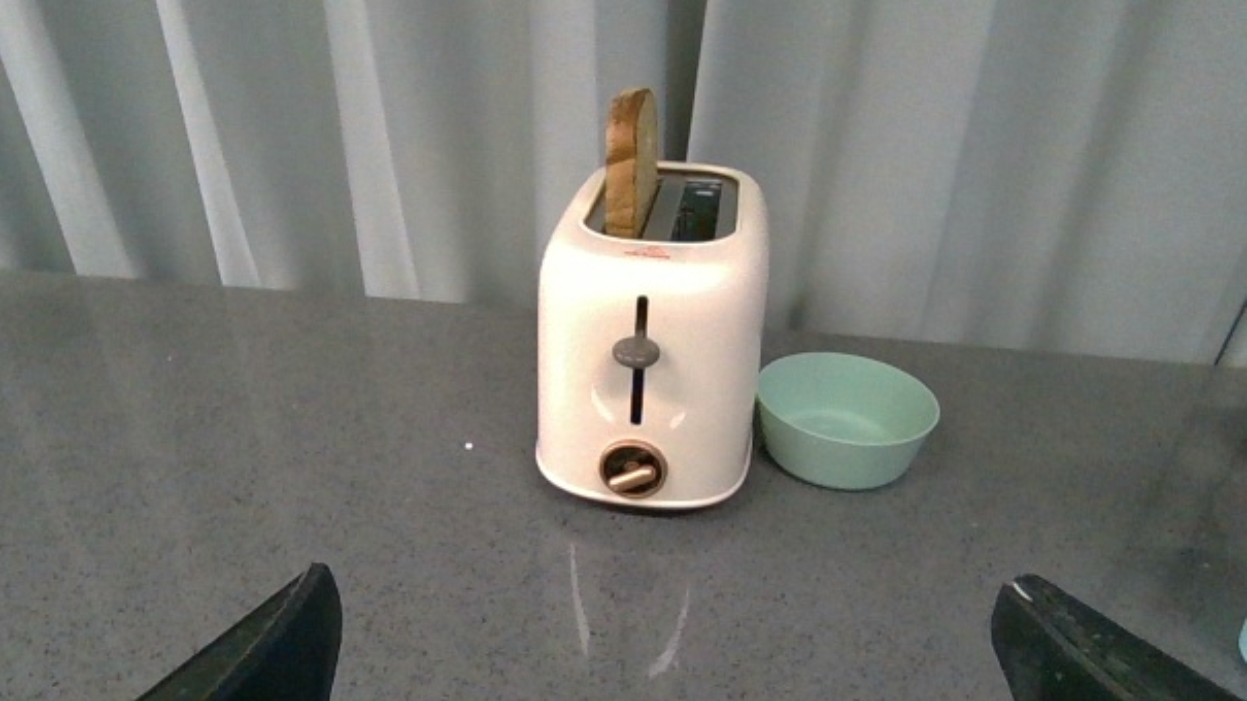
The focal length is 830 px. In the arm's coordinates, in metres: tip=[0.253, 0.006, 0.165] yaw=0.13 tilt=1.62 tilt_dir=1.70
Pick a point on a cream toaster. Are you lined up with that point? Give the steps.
Cream toaster: pixel (650, 343)
Where the gripper would land if lowered vertically: below the image
Gap right in the image ≈ 0.027 m
Gap up in the image ≈ 0.315 m
Image right, in the arm's axes = (cos(yaw), sin(yaw)) = (cos(0.13), sin(0.13)) = (0.992, 0.130)
Image up, in the arm's axes = (-sin(yaw), cos(yaw)) = (-0.130, 0.992)
Move = gap right * image right + gap up * image up = 0.027 * (0.992, 0.130) + 0.315 * (-0.130, 0.992) = (-0.014, 0.316) m
New position = tip + move = (0.253, 0.006) + (-0.014, 0.316) = (0.239, 0.322) m
Length of the move = sqrt((-0.014)^2 + 0.316^2) = 0.316 m
Lined up (within 0.02 m)? 0.316 >= 0.02, so no
